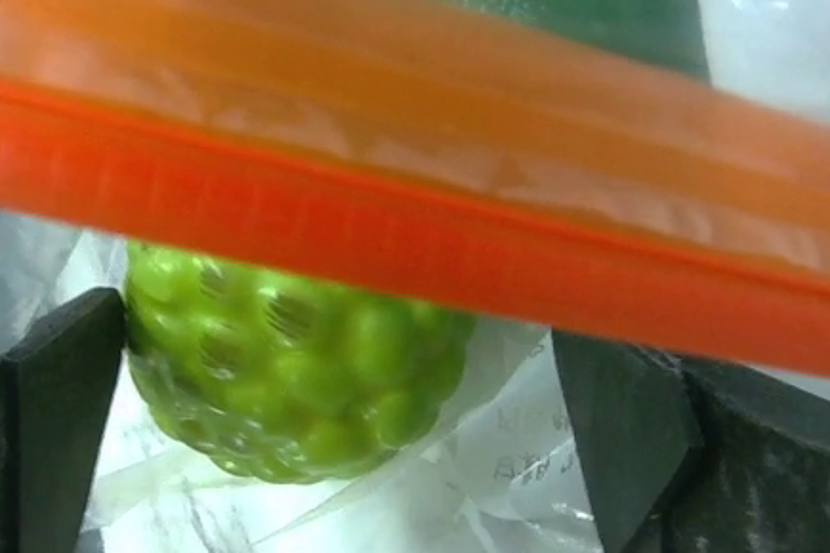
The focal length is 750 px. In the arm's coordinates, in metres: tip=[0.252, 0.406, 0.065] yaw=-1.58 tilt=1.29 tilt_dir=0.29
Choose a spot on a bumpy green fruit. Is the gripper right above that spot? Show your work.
Bumpy green fruit: at (294, 378)
Spot straight below the gripper: (337, 297)
Error right in the image ≈ 0.009 m, ignoring height (the point only appears left of the landing spot because of the viewpoint)
Error up in the image ≈ -0.017 m
Image right, in the arm's axes = (cos(yaw), sin(yaw)) = (cos(-1.58), sin(-1.58)) = (-0.009, -1.000)
Image up, in the arm's axes = (-sin(yaw), cos(yaw)) = (1.000, -0.009)
Move = error right * image right + error up * image up = 0.009 * (-0.009, -1.000) + (-0.017) * (1.000, -0.009) = (-0.017, -0.009) m
New position = tip + move = (0.252, 0.406) + (-0.017, -0.009) = (0.235, 0.397) m
Length of the move = sqrt((-0.017)^2 + (-0.009)^2) = 0.019 m
Lined up (within 0.02 m)? 0.019 < 0.02, so yes
